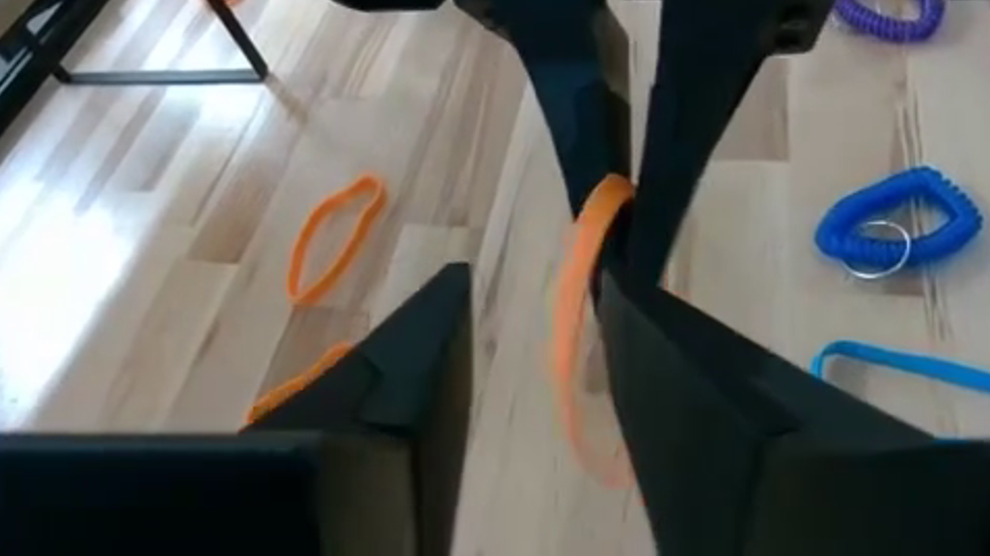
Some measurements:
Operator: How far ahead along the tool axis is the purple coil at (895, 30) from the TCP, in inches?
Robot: 8.9 inches.
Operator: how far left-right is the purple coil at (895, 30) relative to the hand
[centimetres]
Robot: 18.9 centimetres right.
